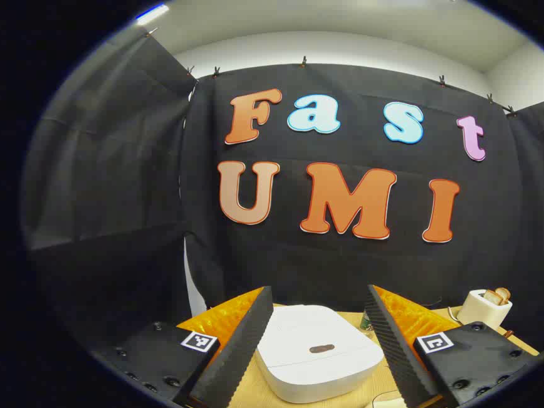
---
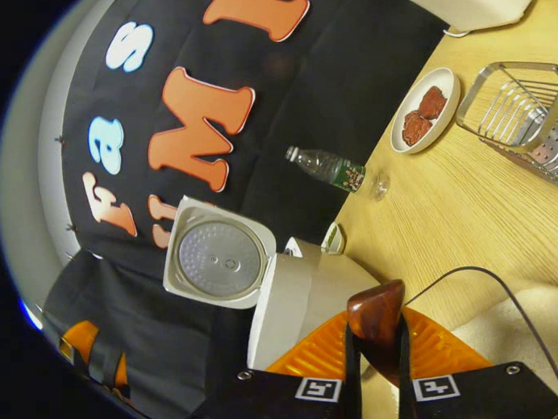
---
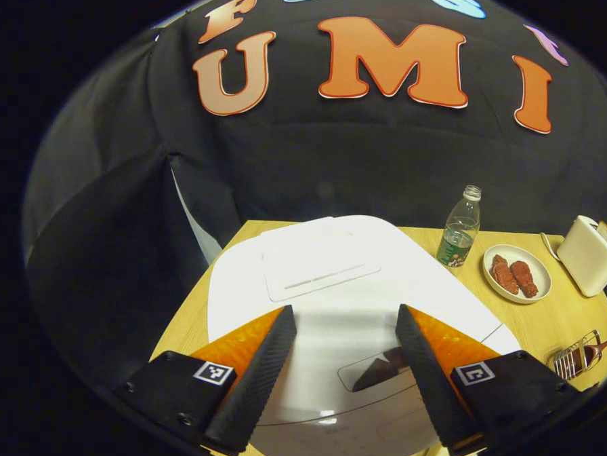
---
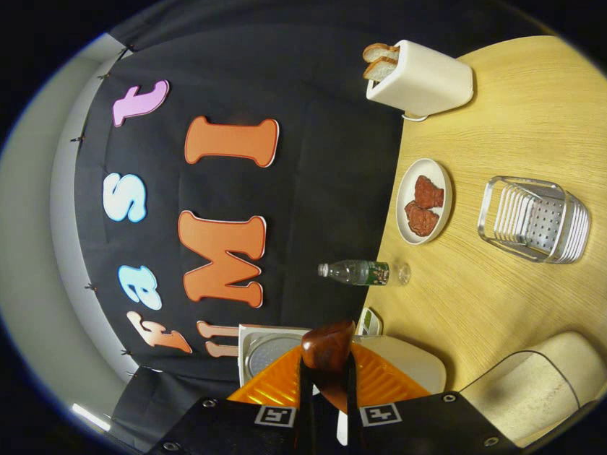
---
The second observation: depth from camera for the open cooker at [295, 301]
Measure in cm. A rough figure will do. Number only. 26
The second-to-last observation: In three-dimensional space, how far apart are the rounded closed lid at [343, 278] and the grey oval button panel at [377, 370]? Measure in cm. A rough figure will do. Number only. 9
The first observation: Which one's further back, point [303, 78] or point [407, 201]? point [303, 78]
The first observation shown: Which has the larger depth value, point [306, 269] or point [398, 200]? point [306, 269]
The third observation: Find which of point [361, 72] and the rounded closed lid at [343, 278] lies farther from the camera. point [361, 72]
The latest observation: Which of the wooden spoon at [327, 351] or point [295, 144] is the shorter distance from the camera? wooden spoon at [327, 351]
